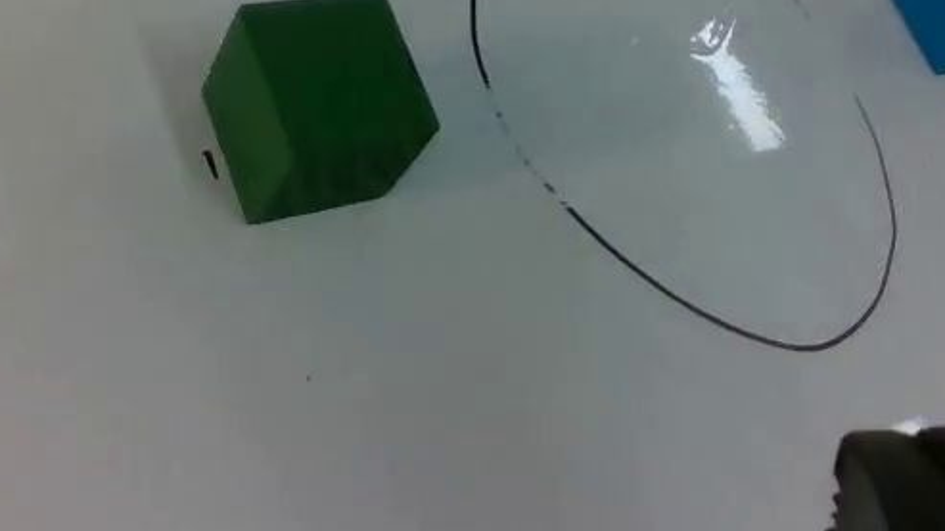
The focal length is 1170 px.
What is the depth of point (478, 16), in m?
0.453
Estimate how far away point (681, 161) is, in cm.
46.1
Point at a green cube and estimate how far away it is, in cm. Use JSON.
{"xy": [319, 106], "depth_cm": 33.6}
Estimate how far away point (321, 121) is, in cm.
33.4
